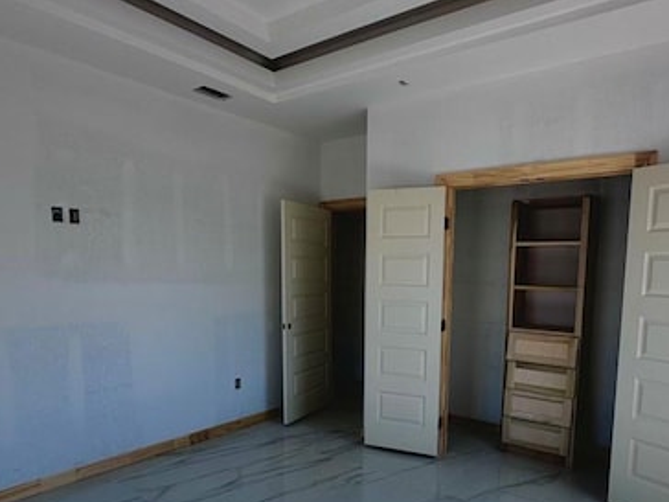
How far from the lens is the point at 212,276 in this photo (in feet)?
14.0

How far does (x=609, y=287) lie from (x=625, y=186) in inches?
30.4

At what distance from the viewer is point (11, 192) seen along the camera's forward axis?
3215 millimetres

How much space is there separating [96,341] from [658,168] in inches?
148

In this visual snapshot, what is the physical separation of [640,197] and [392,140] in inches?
75.7

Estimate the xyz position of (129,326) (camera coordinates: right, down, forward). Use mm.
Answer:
(-1495, 588, 3713)

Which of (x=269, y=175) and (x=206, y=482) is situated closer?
(x=206, y=482)

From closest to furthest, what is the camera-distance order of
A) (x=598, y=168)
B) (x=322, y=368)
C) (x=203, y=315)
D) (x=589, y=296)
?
1. (x=598, y=168)
2. (x=589, y=296)
3. (x=203, y=315)
4. (x=322, y=368)

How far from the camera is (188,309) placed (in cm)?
409

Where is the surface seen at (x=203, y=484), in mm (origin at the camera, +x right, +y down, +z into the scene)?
(-884, 1600, 3198)

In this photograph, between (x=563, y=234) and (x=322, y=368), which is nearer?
(x=563, y=234)

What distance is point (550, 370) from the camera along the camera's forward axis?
352cm

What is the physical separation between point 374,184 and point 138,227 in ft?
6.00

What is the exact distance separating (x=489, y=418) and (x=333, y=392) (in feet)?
6.33

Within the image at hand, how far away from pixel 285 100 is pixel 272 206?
3.49 feet

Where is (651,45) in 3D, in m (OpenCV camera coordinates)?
(1.86, -1.18, 2.85)

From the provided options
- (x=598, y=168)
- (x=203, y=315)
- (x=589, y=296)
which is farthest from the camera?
(x=203, y=315)

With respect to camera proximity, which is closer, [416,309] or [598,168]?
[598,168]

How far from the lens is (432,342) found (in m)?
3.62

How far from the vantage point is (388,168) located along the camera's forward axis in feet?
13.2

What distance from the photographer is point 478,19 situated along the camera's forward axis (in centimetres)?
291

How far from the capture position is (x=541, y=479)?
3132 mm

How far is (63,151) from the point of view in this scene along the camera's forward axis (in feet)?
11.3
